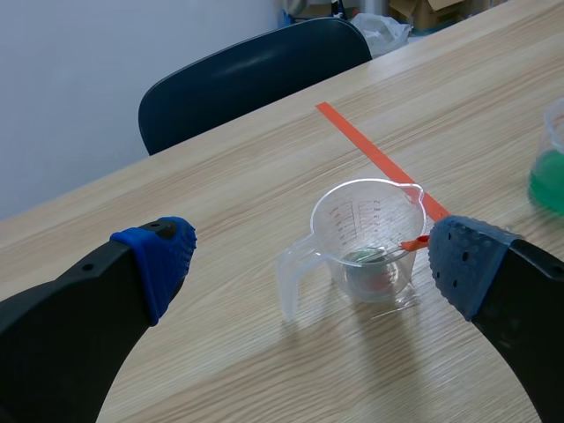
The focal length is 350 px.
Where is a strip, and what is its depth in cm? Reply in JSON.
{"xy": [435, 211], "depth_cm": 37.9}
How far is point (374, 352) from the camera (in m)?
0.298
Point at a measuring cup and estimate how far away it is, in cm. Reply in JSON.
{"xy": [361, 220], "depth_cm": 34.3}
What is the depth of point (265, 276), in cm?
37.4
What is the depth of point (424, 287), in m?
0.326
